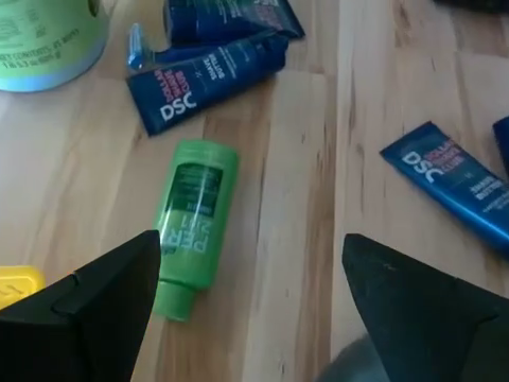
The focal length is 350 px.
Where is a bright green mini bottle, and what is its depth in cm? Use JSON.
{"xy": [204, 168], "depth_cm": 19.1}
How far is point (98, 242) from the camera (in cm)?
20.0
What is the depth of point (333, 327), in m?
0.186
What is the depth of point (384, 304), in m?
0.083
